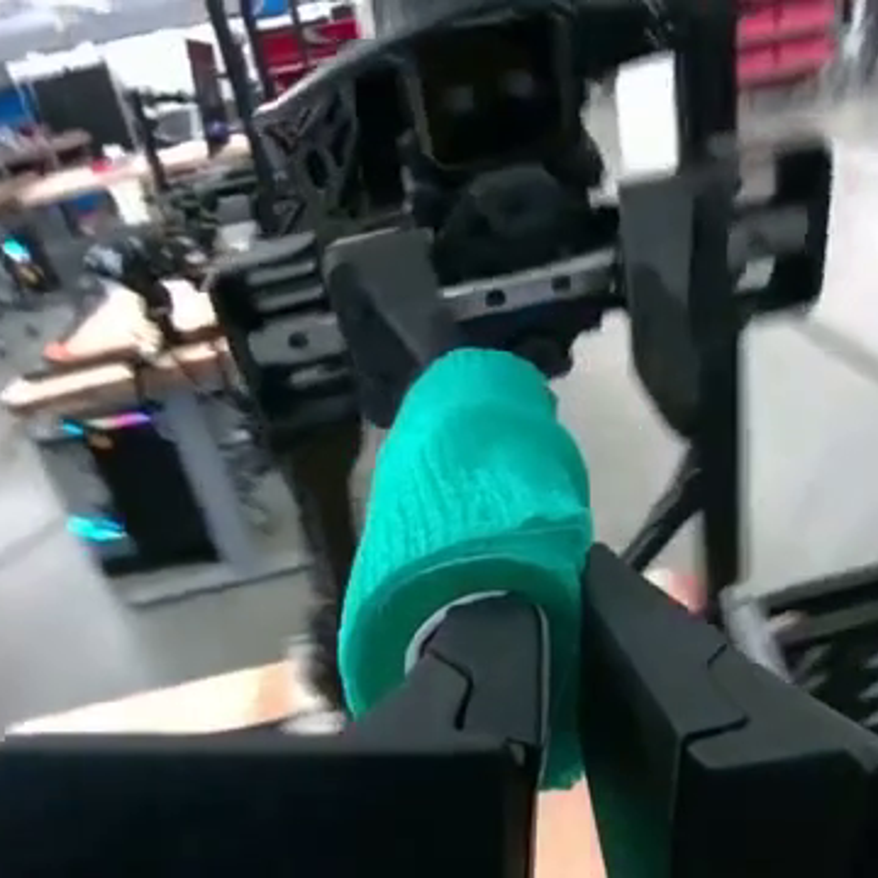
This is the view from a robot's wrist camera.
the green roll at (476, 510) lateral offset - Left 10 mm
